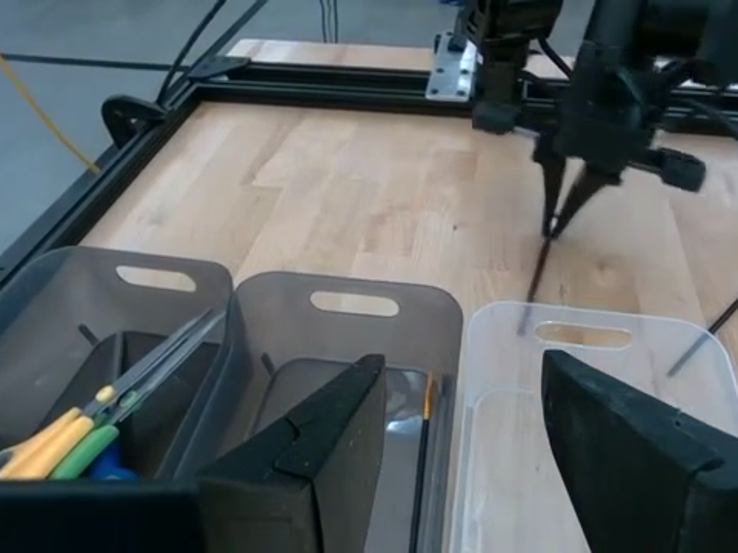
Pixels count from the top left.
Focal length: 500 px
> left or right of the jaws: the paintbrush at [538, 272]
right
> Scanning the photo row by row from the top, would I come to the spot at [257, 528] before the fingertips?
No.
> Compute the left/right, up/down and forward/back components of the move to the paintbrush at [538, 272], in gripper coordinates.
Right: 0.091 metres; down: 0.079 metres; forward: 0.293 metres.
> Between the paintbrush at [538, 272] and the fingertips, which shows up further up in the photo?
The paintbrush at [538, 272].
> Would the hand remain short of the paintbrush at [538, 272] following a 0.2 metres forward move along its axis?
Yes.
